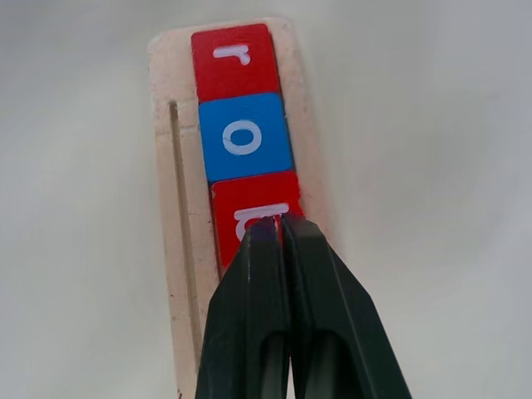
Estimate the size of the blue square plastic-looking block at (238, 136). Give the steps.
Actual span: about 3.1 cm
Edge pixels: (202, 143), (286, 129)
Span in the image = sqrt((286 - 202)^2 + (143 - 129)^2) = 85 px
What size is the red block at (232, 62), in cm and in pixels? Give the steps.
Actual span: about 3.1 cm
Edge pixels: (194, 67), (274, 57)
Span in the image = sqrt((274 - 194)^2 + (67 - 57)^2) = 81 px
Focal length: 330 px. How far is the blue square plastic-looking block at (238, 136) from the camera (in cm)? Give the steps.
Distance = focal length * actual span / span in the image = 330 * 3.1 / 85 = 12.0 cm
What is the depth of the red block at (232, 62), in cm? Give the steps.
Distance = focal length * actual span / span in the image = 330 * 3.1 / 81 = 12.6 cm
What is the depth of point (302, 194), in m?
0.120
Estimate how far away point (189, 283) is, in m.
0.114
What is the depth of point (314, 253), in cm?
7.1
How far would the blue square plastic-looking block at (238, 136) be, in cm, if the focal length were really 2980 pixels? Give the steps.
Distance = focal length * actual span / span in the image = 2980 * 3.1 / 85 = 108.7 cm
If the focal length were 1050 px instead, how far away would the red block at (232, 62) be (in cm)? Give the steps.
Distance = focal length * actual span / span in the image = 1050 * 3.1 / 81 = 40.2 cm
